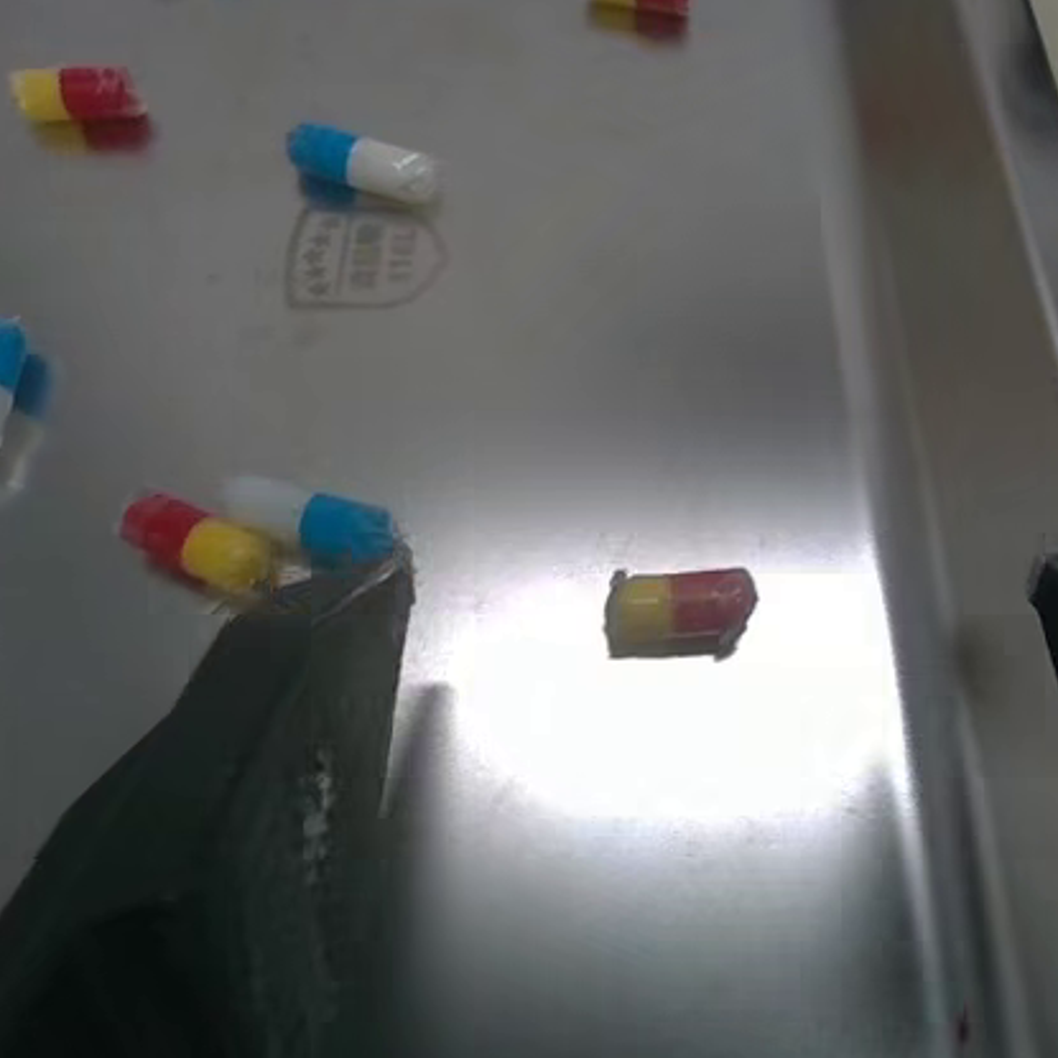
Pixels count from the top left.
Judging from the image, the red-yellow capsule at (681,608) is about 1.8 cm long.
